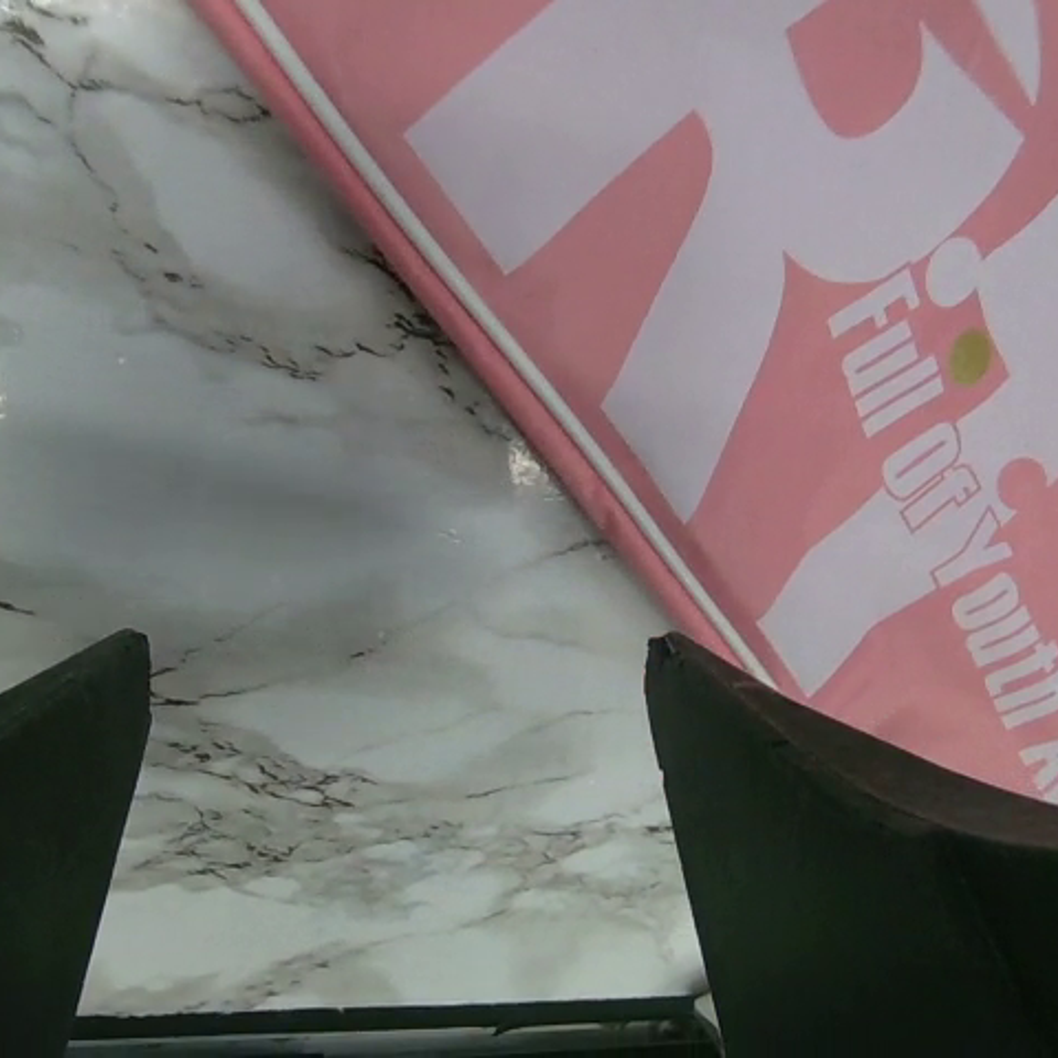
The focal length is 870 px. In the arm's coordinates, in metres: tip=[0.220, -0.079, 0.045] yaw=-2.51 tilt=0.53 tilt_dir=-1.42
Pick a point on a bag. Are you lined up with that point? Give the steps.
Bag: at (785, 263)
Going straight down, the gripper lands at: (363, 569)
Offset right in the picture: about 0.075 m
Offset up in the picture: about 0.060 m
Picture right, in the arm's axes = (cos(yaw), sin(yaw)) = (cos(-2.51), sin(-2.51)) = (-0.807, -0.590)
Picture up, in the arm's axes = (-sin(yaw), cos(yaw)) = (0.590, -0.807)
Move = offset right * picture right + offset up * picture up = 0.075 * (-0.807, -0.590) + 0.060 * (0.590, -0.807) = (-0.025, -0.093) m
New position = tip + move = (0.220, -0.079) + (-0.025, -0.093) = (0.195, -0.172) m
Distance to move = sqrt((-0.025)^2 + (-0.093)^2) = 0.096 m
Lined up (within 0.02 m)? 0.096 >= 0.02, so no
